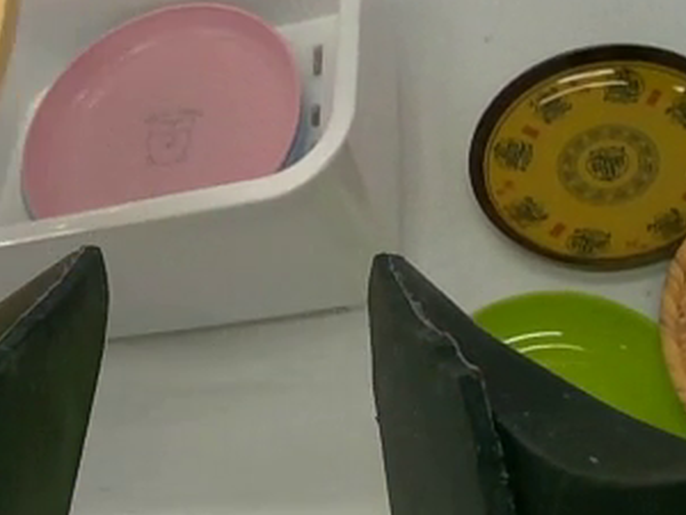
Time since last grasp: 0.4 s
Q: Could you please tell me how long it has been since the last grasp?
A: 0.4 s
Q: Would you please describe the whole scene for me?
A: At the upper left, a white plastic bin holds a pink plate with a faint drawing on it, with a bit of something blue beneath. To the right, a yellow-brown patterned plate with a dark rim lies above a shiny green one, and part of a wood-coloured item shows at the right edge. Two dark gripper fingers come up from the bottom of the view.
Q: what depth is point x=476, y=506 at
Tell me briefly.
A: 0.08 meters or so.
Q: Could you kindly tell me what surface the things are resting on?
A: They are on a plain white or pale grey surface.
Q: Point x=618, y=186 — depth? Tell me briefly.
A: The depth is 0.51 meters.
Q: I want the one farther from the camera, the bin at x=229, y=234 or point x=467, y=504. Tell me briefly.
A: the bin at x=229, y=234
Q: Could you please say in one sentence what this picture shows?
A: A gripper's two dark fingers reach over a white surface with a pink plate in a white bin on the left and several round plates or dishes on the right.
